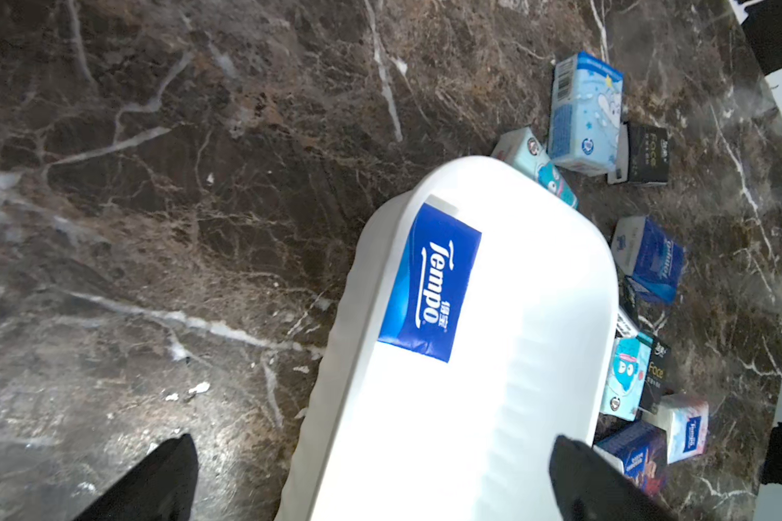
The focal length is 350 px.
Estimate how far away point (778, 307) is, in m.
0.523
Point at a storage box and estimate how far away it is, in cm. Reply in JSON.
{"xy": [645, 151], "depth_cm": 29.9}
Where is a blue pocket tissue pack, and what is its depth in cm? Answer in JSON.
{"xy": [586, 99], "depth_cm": 25.0}
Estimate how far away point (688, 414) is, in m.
0.340
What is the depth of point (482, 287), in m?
0.228
